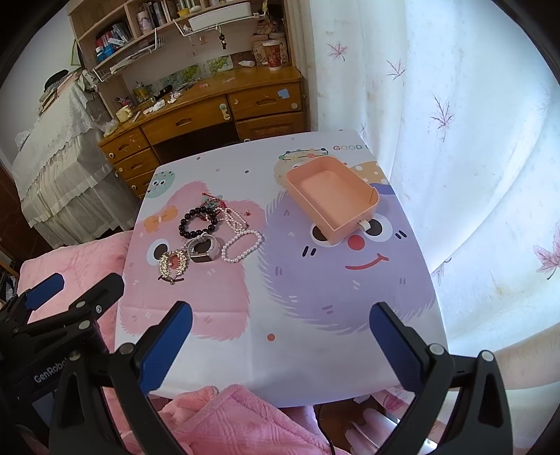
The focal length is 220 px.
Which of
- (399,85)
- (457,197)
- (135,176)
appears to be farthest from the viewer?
(135,176)

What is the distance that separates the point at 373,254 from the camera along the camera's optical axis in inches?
14.51

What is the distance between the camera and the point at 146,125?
826 mm

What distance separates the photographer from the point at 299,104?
85.8cm

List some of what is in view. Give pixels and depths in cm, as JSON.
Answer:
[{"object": "orange box", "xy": [332, 199], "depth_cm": 43.8}]

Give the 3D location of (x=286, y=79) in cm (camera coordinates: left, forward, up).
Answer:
(-2.2, 74.8, 70.9)

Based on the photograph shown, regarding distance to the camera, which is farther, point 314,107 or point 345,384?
point 314,107

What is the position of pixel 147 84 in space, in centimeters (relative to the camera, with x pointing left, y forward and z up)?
(94.8, 98.0, 111.1)

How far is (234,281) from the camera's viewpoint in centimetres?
37.9

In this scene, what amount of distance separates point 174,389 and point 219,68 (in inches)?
63.16

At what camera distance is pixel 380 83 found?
32.9 centimetres

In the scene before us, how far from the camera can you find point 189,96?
81.2 centimetres

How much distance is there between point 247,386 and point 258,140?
622 mm

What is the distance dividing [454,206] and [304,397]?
366 mm

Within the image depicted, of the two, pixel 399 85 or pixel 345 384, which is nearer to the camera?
pixel 345 384

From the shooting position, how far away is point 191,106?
31.48 inches

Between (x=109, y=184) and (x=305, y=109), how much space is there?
4.220 feet

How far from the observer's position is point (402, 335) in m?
0.07
